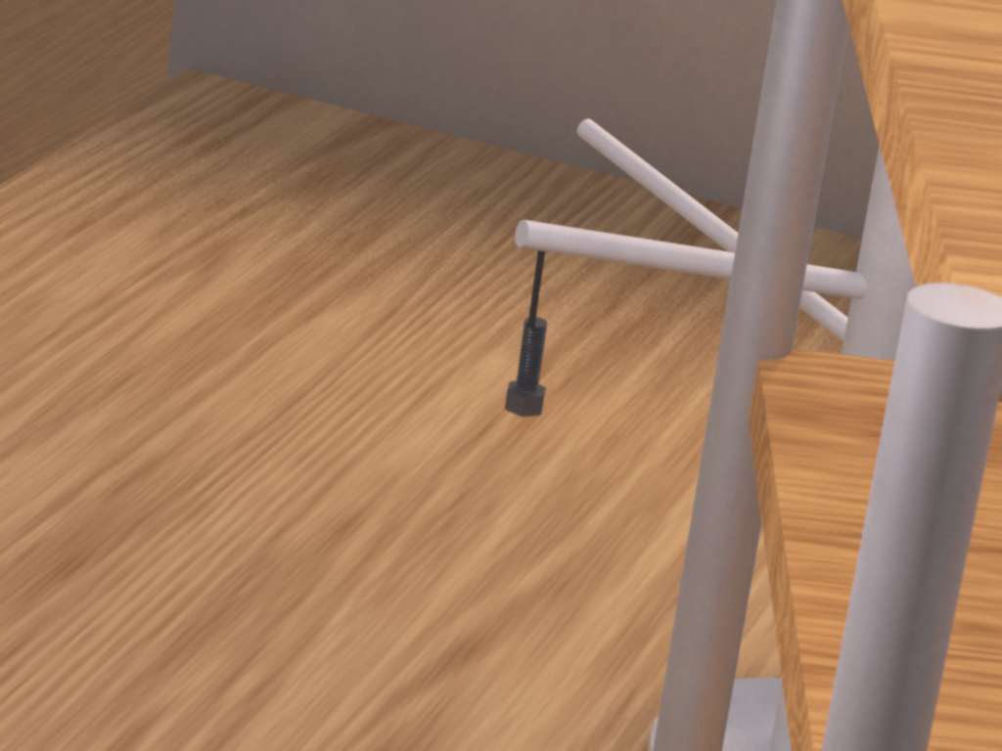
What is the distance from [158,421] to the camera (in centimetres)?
145.6

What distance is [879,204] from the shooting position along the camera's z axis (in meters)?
1.15

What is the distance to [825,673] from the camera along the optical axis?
29.18 inches

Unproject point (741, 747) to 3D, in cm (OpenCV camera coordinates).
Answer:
(8.8, 13.6, 123.8)

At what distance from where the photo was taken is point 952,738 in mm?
722

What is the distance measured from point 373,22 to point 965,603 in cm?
107.5

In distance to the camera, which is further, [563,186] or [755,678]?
[563,186]

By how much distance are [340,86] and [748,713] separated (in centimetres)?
66.2

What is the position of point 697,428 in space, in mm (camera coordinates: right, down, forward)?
(88, 24, 1518)

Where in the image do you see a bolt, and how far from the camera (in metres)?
(526, 384), 1.123 metres

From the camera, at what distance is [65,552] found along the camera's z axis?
1339mm

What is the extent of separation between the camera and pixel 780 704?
1230 millimetres

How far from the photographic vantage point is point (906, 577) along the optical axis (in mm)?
607

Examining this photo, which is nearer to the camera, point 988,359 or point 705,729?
point 988,359

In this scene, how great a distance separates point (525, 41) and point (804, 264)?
912 mm

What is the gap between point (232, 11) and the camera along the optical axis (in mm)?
1841

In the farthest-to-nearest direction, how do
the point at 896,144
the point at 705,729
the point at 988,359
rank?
1. the point at 705,729
2. the point at 896,144
3. the point at 988,359
